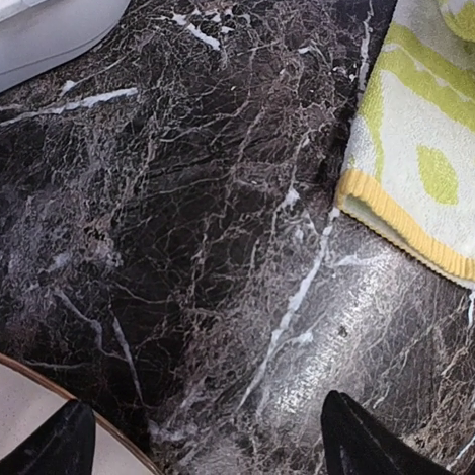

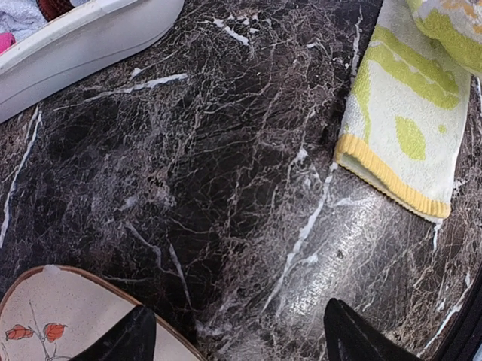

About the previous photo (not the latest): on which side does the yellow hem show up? Right
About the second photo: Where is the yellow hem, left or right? Right
